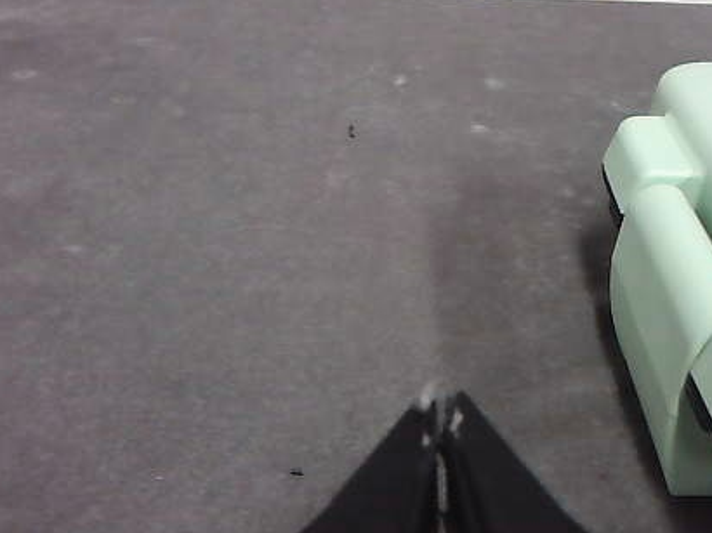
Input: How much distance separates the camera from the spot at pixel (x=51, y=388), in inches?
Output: About 11.4in from the camera.
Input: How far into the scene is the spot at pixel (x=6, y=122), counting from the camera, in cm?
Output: About 45.7cm from the camera.
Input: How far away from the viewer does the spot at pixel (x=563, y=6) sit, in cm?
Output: The camera is 65.2cm from the spot at pixel (x=563, y=6).
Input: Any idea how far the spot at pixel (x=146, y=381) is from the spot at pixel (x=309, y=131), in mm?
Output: Looks like 205mm.
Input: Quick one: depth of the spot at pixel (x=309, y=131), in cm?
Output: It's roughly 45.3cm from the lens.
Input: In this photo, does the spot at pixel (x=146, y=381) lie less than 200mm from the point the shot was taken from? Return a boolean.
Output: False
